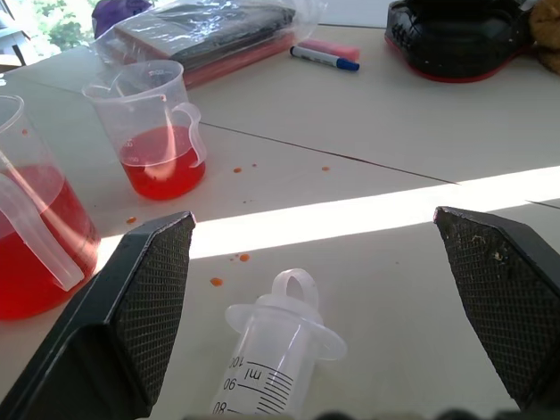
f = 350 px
**Question:** i need the depth for pixel column 532, row 290
Use cm. Leave out the unit.
**Answer:** 6.4

**Question:** Measure the straight-line distance from pixel column 45, row 275 to pixel column 513, row 323. Use cm. Leave out the unit.
**Answer:** 23.2

**Question:** How far is pixel column 326, row 340 from where the picture was taken, in cm? Leave out the unit.
**Answer:** 16.9

**Question:** Which is closer to the camera if you compare pixel column 527, row 26 and pixel column 104, row 122?
**Answer:** pixel column 104, row 122

**Question:** For this image, is pixel column 513, row 323 less than 10 centimetres away from the camera?
**Answer:** Yes.

**Question:** Tell me the distance between the camera and pixel column 267, row 202. Use cm. Leave out the unit.
**Answer:** 28.4

